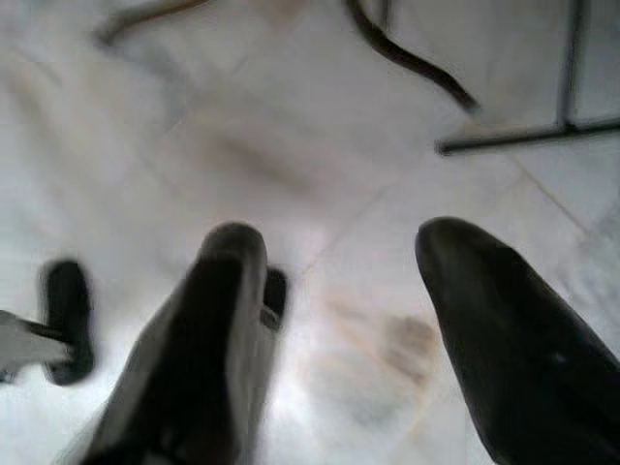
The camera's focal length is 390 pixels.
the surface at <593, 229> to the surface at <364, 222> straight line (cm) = 39.4
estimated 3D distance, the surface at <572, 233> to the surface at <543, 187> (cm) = 9.2
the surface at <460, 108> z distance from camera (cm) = 67.6
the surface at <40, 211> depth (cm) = 63.3
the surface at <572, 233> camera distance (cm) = 67.0
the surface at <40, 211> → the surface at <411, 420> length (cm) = 69.2
